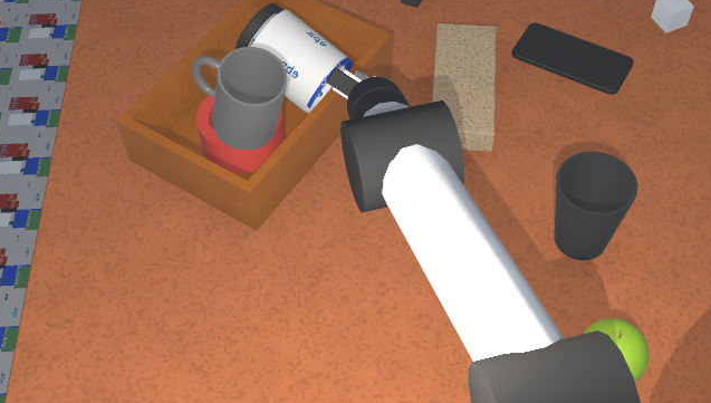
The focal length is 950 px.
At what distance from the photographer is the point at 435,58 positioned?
123.4 cm

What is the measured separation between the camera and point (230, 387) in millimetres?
1001

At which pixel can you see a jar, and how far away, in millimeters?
(296, 54), 1141 millimeters

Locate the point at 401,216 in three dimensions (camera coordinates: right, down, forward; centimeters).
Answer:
(3.7, 1.2, 76.8)

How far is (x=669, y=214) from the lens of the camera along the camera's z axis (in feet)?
3.676

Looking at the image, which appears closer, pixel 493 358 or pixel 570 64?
pixel 493 358

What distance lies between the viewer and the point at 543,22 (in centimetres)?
132.0

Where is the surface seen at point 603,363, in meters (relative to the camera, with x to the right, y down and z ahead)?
(0.159, 0.104, 0.608)

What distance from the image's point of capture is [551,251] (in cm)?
109.3

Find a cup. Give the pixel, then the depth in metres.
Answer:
[593,193], 1.084 metres

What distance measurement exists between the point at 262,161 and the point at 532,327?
23.03 inches

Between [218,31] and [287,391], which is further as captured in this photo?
[218,31]

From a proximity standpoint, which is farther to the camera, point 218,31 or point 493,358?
point 218,31

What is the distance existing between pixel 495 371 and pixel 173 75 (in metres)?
0.695

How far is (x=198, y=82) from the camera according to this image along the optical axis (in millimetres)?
1109

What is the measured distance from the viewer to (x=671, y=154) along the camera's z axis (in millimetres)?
1175

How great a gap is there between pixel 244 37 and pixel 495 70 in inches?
12.71

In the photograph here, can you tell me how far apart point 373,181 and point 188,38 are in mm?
614

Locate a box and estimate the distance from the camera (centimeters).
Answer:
(468, 80), 120.9 centimeters

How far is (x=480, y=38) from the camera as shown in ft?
4.116
